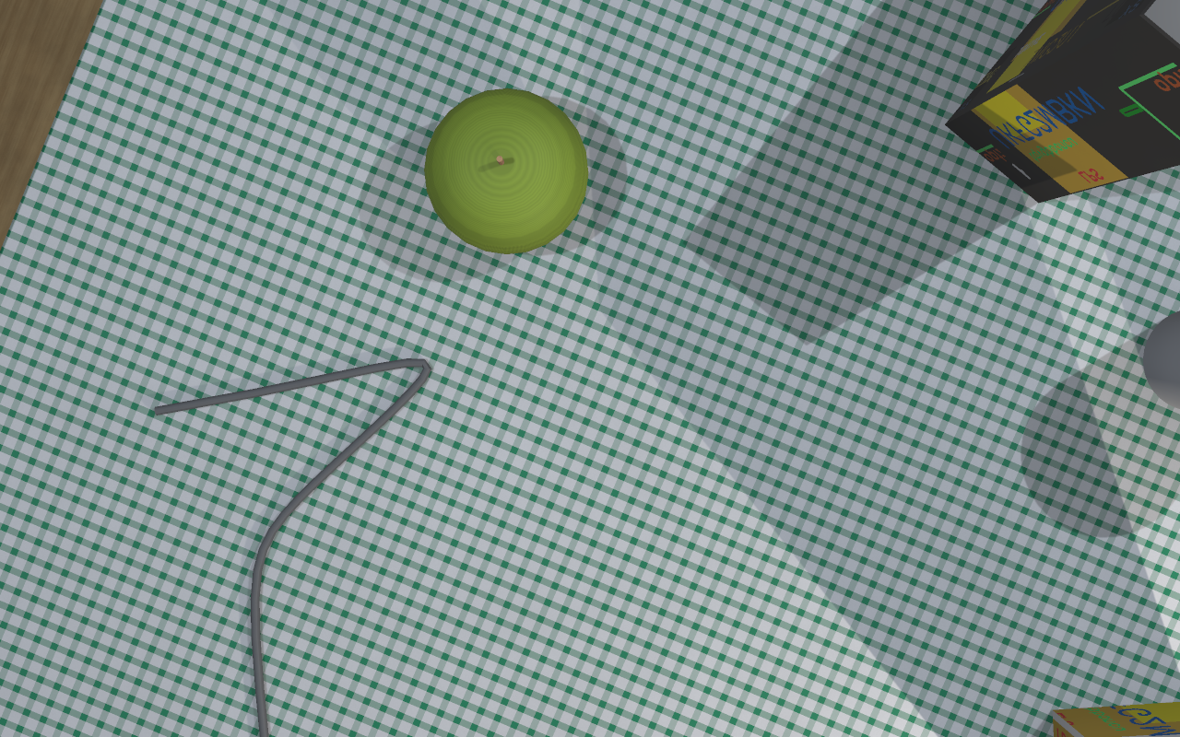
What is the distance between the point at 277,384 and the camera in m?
0.57

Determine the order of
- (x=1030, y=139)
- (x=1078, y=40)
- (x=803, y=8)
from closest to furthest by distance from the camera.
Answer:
1. (x=1078, y=40)
2. (x=1030, y=139)
3. (x=803, y=8)

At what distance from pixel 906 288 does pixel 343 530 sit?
0.29 metres

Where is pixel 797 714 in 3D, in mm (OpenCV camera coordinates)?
(100, 167, 583)

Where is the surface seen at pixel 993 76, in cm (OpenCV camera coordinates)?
(18.2, -13.2, 54.7)

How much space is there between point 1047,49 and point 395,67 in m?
0.29

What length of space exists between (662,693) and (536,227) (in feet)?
0.77

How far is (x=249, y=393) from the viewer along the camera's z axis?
0.57 metres

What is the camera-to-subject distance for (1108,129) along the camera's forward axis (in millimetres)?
452

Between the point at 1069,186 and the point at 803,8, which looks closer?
the point at 1069,186

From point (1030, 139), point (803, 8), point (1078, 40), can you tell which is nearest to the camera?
point (1078, 40)

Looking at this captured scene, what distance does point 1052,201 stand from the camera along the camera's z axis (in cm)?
57.4

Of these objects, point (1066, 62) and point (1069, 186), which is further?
point (1069, 186)

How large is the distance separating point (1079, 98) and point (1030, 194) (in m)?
0.13

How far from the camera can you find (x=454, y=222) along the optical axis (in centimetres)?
52.5

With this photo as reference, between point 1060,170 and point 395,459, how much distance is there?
1.074ft

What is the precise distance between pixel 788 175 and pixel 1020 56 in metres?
0.11

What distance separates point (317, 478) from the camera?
1.888 feet

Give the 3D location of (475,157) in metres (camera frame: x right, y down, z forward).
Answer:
(-0.048, -0.088, 0.508)

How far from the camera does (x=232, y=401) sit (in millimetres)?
575

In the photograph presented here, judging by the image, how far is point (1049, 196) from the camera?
55.6 centimetres

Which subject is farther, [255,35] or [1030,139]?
[255,35]

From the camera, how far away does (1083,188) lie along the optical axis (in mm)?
518
